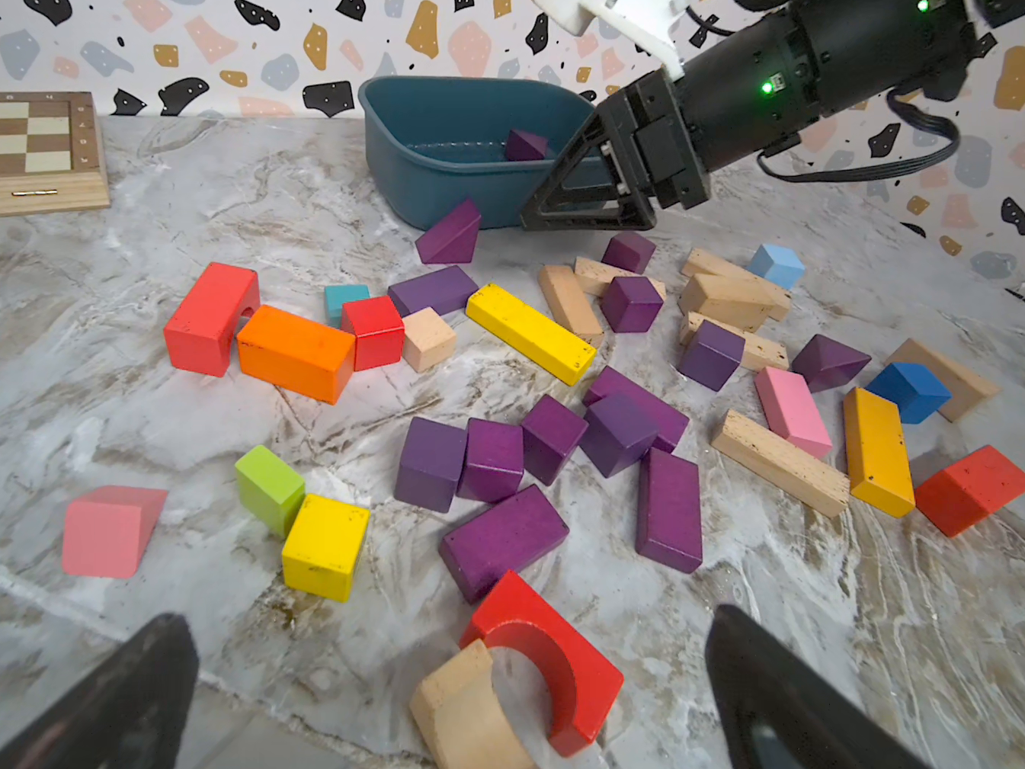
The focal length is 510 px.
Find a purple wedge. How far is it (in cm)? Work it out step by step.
Location: (453, 232)
Endpoints: (427, 264), (480, 220)
Size in pixels = sqrt((480 - 427)**2 + (264 - 220)**2) = 69 px
Actual size ~ 5.0 cm
Distance from the camera = focal length * actual size / size in pixels = 510 * 5.0 / 69 = 37.0 cm
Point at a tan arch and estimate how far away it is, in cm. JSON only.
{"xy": [466, 709], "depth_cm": 18.6}
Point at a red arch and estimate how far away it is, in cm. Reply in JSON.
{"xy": [542, 655], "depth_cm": 20.9}
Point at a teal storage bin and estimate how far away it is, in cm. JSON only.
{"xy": [415, 162], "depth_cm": 36.7}
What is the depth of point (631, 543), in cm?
26.6
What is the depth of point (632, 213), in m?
0.28
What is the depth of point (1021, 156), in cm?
56.4
